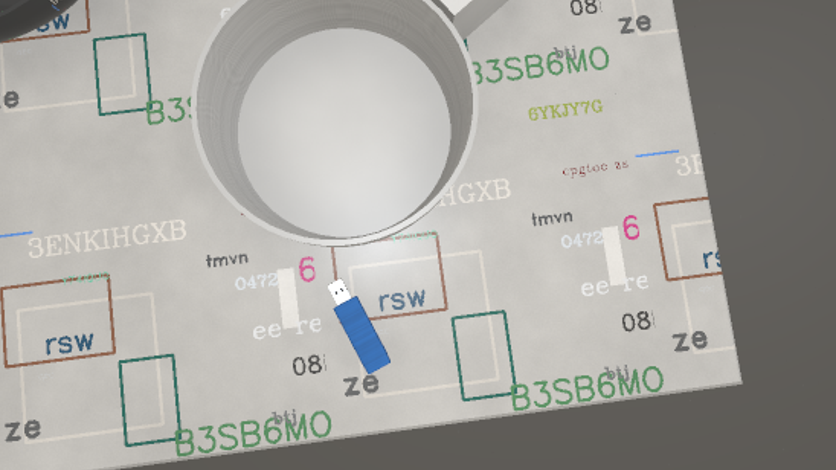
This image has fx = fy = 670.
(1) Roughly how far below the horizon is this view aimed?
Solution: 86 deg
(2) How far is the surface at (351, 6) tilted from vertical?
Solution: 6 deg
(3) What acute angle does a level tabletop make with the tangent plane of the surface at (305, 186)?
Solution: 0 deg
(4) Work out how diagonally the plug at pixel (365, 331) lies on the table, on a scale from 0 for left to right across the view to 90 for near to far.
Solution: 61 deg
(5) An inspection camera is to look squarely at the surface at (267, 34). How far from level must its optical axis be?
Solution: 7 deg
